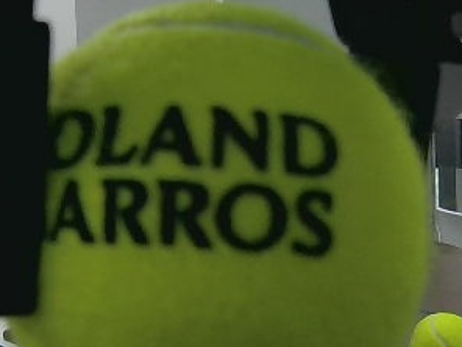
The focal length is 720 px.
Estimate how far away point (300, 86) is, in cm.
10.8
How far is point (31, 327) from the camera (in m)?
0.11
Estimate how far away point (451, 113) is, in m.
0.14
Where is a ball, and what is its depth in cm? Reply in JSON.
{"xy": [238, 249], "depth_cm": 10.0}
